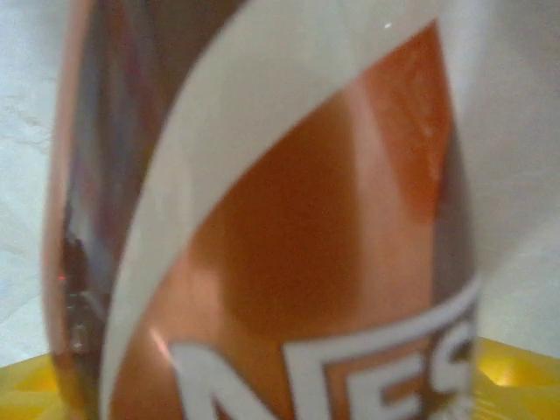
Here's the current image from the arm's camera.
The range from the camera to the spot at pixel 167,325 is 74 millimetres.
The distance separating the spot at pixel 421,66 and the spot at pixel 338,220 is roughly 32 millimetres.
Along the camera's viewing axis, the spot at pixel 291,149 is 68 millimetres out.
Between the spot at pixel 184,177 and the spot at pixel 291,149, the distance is 23 millimetres.
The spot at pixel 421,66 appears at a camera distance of 63 millimetres.
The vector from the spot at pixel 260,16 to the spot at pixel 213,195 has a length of 35 millimetres.
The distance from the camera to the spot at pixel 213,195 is 70 millimetres.
